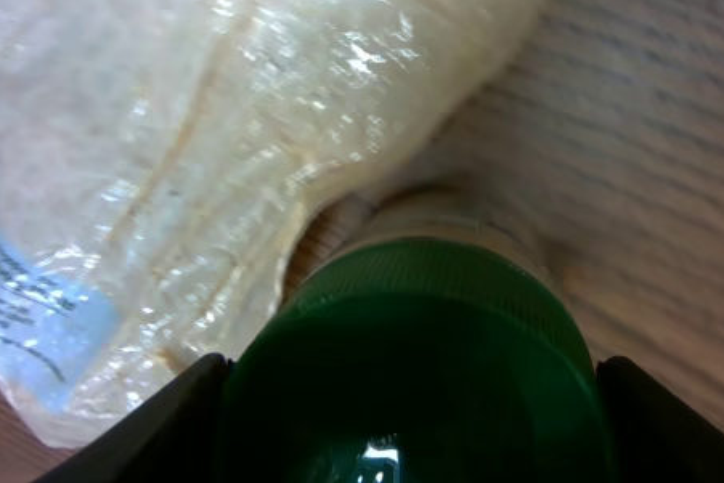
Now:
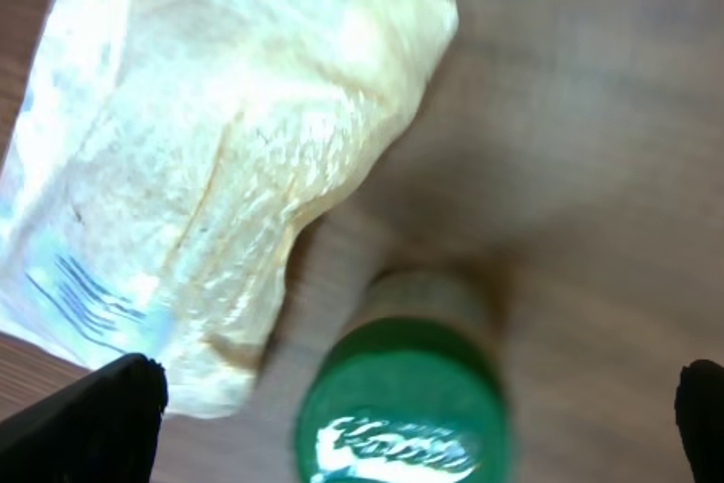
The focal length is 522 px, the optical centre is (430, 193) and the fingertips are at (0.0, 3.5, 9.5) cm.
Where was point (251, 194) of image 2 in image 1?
[248, 148]
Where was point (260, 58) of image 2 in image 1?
out of view
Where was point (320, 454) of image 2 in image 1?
out of view
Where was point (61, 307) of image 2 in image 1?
out of view
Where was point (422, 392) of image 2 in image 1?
out of view
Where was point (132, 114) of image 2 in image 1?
[83, 8]
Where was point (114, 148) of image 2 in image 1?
[53, 57]
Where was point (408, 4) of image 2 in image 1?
out of view
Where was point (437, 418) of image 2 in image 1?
out of view
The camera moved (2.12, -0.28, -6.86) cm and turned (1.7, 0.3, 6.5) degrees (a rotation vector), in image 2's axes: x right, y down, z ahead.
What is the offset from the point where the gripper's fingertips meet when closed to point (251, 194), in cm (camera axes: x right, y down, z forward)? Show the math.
Match in image 1: (248, 148)
Lens distortion: small
With the camera's turn undone = (248, 148) rotated by (-1.7, -0.3, -6.5) degrees = (242, 184)
Disparity in y = 184 − 194 = -10 px
Pixels from centre = 184 − 193 = -9 px
Depth = (focal length × move down − pixels from centre × move ahead) ÷ disparity = (522 × (-0.28) − (-9) × (-6.86)) ÷ (-10) = (-146.16 − 61.74) ÷ (-10) = -207.9 ÷ (-10) = 20.8 cm
Right of the camera = (x − centre x) × depth ÷ focal length = (251 − 430) × 20.8 ÷ 522 = -7.1 cm
Down from the camera = (y − centre y) × depth ÷ focal length = (194 − 193) × 20.8 ÷ 522 = 0.0 cm
From the fingertips = (right, down, depth) − fingertips = (-7.1, 0.0, 20.8) − (0.0, 3.5, 9.5) = (-7.1, -3.5, 11.3) cm
Would closing now pinch that exact spot? no
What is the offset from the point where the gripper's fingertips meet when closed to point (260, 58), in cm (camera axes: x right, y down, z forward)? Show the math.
Match in image 1: out of view, so can't triangulate
Depth ≈ 19.5 cm
Right of the camera = (x − centre x) × depth ÷ focal length = (260 − 430) × 19.5 ÷ 522 = -6.4 cm
Down from the camera = (y − centre y) × depth ÷ focal length = (58 − 193) × 19.5 ÷ 522 = -5.0 cm
From the fingertips = (right, down, depth) − fingertips = (-6.4, -5.0, 19.5) − (0.0, 3.5, 9.5) = (-6.4, -8.5, 10.0) cm
Would closing now pinch that exact spot? no
